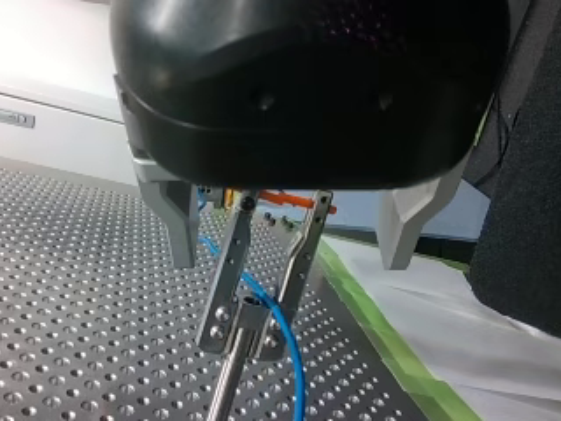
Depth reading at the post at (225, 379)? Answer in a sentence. The post at (225, 379) lies at roughly 185 mm from the camera.
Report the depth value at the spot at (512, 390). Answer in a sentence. The spot at (512, 390) sits 480 mm from the camera.
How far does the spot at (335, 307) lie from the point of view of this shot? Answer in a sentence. In camera coordinates, the spot at (335, 307) has a depth of 542 mm.
